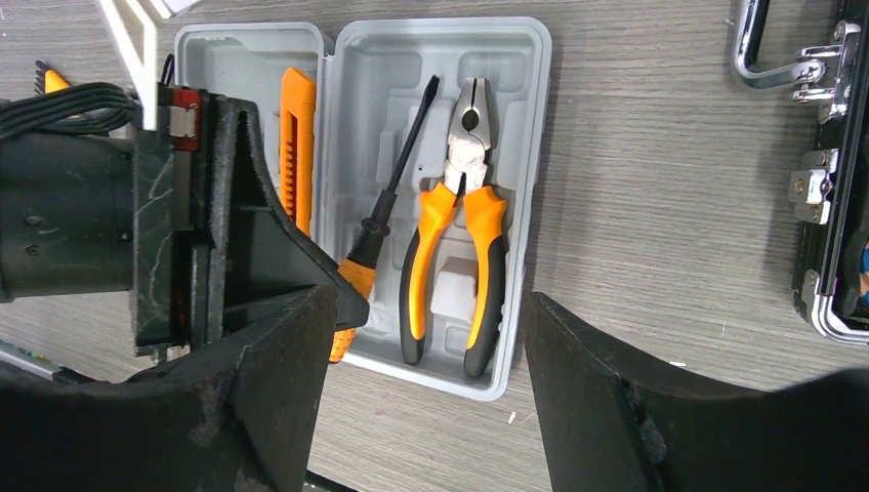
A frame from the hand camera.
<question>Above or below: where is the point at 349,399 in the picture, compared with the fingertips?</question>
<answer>below</answer>
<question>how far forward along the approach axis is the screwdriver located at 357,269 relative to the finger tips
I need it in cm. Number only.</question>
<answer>6.0</answer>
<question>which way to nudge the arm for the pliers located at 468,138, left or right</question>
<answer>right</answer>
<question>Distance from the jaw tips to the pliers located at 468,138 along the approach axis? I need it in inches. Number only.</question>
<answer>4.3</answer>
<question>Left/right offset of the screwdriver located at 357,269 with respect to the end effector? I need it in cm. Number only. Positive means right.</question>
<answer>-4.0</answer>
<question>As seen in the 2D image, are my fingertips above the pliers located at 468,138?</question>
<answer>no</answer>
